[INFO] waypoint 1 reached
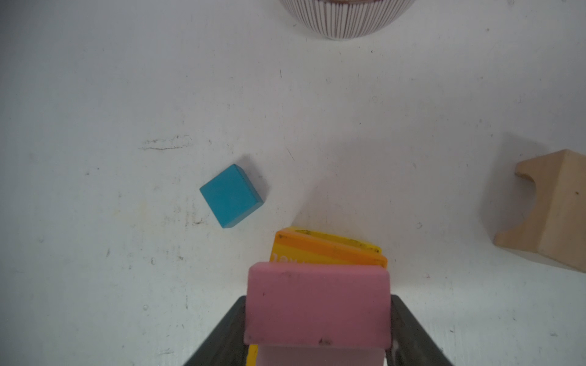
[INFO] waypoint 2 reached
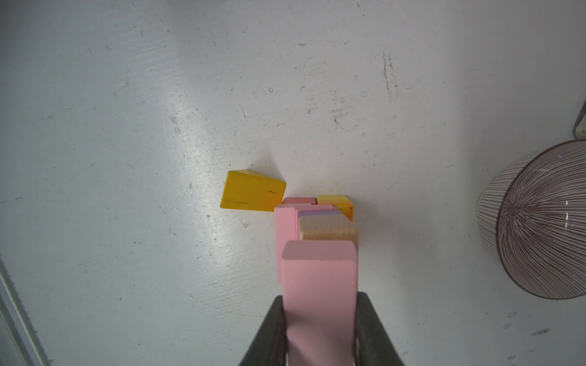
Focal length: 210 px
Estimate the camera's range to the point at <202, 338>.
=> 217 millimeters
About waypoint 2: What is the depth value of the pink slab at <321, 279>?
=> 80 millimeters
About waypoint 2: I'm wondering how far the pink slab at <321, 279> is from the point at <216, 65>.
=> 202 millimeters
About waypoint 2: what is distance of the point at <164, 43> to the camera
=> 185 millimeters
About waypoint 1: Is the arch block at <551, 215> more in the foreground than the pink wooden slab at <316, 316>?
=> nope
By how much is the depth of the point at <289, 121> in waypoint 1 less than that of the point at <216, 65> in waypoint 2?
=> 36 millimeters
